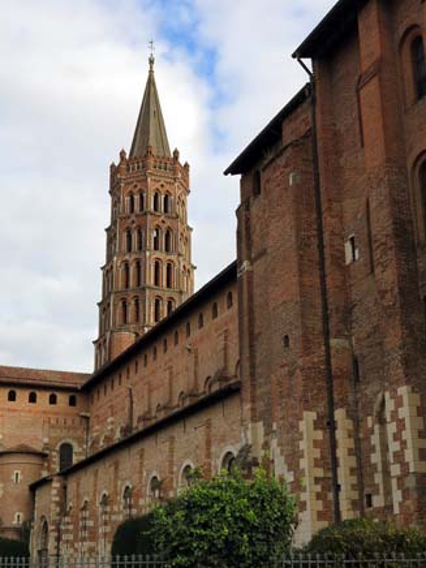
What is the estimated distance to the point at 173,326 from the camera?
38123mm

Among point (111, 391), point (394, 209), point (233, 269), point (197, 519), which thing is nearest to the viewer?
point (197, 519)

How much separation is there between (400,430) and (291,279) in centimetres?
638

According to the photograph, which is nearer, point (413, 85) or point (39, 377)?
point (413, 85)

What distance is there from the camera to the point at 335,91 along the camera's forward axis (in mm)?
23356

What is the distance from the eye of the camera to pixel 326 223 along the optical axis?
2203 centimetres

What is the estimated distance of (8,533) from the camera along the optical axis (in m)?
49.7

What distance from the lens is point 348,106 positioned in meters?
22.6

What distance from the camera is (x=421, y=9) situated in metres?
19.6

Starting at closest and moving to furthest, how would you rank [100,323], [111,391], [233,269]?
[233,269] < [111,391] < [100,323]

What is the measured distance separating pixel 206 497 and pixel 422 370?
6.67 meters

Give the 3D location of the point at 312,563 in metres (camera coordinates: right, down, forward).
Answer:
(1.51, 4.26, 11.83)

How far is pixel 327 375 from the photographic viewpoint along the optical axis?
68.0 feet

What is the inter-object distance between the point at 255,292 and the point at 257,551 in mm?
13783

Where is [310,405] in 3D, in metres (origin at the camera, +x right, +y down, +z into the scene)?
(2.56, 3.20, 20.58)

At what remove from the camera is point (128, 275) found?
70105 mm

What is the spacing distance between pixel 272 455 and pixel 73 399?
114 feet

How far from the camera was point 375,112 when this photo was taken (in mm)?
20053

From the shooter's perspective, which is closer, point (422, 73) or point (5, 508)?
point (422, 73)

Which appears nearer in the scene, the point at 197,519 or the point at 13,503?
the point at 197,519

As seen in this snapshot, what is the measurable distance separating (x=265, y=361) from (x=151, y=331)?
16.8m

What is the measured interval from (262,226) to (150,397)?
17650 mm

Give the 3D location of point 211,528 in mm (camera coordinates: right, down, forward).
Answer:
(-21, 3954, 12547)
